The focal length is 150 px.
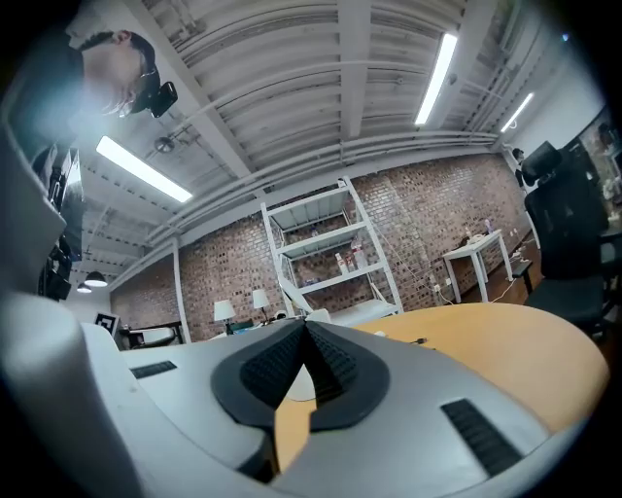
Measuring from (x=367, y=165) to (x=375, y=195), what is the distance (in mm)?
567

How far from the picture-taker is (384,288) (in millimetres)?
1708

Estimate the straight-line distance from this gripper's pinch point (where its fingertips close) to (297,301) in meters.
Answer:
0.285

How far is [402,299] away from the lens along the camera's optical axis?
5.369 feet

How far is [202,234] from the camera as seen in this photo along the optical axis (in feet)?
7.344

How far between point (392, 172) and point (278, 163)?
68.89 inches

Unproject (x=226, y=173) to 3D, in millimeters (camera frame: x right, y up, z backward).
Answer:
(-1237, 1094, -1926)

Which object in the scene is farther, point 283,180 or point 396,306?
point 283,180

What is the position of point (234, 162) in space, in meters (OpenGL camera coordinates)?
(-0.865, 0.970, -1.479)

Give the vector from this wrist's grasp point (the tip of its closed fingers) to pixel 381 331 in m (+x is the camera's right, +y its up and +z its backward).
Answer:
(0.329, -0.325, -0.454)

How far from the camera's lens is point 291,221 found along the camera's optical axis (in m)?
1.777

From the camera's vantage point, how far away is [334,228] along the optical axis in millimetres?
1957

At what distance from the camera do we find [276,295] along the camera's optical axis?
1.877 metres

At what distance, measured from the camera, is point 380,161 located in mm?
2080

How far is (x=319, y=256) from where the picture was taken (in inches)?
74.97

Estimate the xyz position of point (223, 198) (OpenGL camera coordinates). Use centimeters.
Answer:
(-123.1, 67.6, -188.6)

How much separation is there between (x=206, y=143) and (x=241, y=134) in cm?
44.5

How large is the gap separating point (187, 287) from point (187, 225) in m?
1.104

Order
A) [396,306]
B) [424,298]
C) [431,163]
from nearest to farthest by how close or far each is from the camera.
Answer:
[396,306] < [424,298] < [431,163]

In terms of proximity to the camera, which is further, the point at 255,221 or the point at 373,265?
the point at 255,221

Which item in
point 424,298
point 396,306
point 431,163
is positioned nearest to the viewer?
point 396,306

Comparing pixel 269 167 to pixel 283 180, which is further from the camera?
pixel 283 180

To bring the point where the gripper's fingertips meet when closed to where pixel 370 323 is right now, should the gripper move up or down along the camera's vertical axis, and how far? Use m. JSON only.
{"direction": "down", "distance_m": 0.366}

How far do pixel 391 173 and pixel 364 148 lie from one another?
62.8 centimetres

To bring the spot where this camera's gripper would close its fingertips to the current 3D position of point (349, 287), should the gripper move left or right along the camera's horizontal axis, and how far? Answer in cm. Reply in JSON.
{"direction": "right", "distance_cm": 51.4}

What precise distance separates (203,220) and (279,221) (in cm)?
164.6

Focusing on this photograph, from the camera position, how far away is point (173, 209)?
2039 mm
